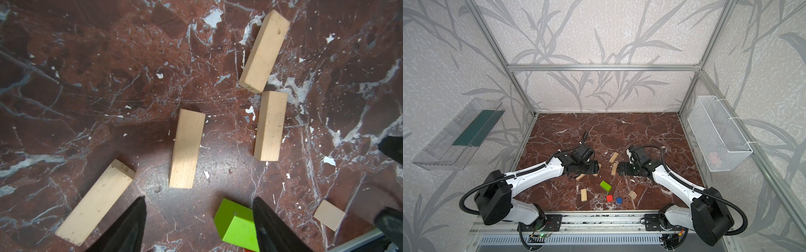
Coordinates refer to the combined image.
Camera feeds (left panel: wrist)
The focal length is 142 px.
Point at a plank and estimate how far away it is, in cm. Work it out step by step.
Position in the image: (187, 148)
Edge pixels: (179, 187), (193, 111)
Apparent span = sqrt((193 - 179)^2 + (187 - 111)^2) = 77 px
Real span: about 7.6 cm
Depth = focal length * real span / apparent span = 142 * 7.6 / 77 = 14.0 cm
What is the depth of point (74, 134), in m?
0.132
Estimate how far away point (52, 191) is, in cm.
13.4
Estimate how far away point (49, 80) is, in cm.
12.2
